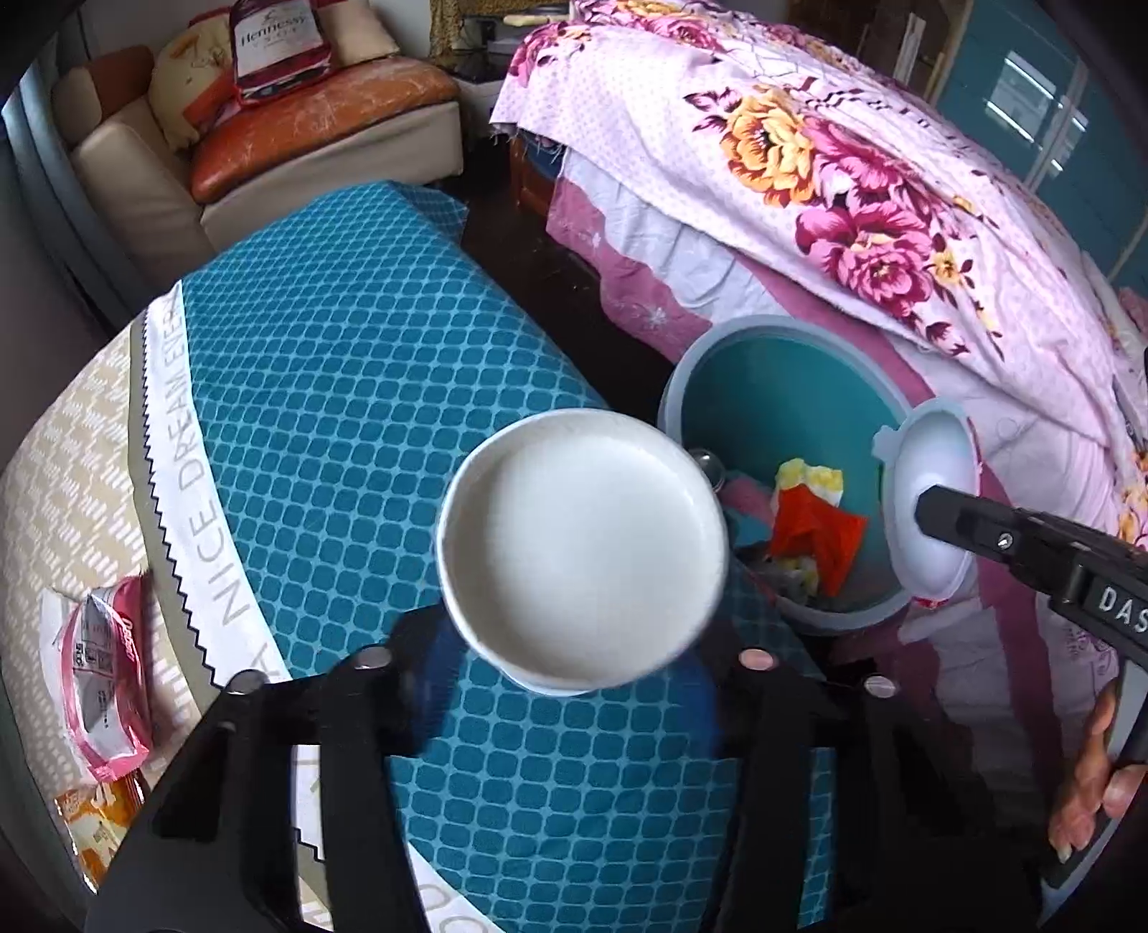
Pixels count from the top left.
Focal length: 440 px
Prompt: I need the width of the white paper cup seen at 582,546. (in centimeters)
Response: 5.9 centimeters

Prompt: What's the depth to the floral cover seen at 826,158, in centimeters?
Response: 25.2 centimeters

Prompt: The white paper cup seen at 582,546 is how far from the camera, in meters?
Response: 0.088 meters

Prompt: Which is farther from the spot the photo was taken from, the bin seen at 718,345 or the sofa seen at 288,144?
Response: The sofa

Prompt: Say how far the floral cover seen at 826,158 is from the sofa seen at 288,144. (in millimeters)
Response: 948 millimeters

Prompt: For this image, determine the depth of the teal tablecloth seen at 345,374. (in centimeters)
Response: 20.0 centimeters

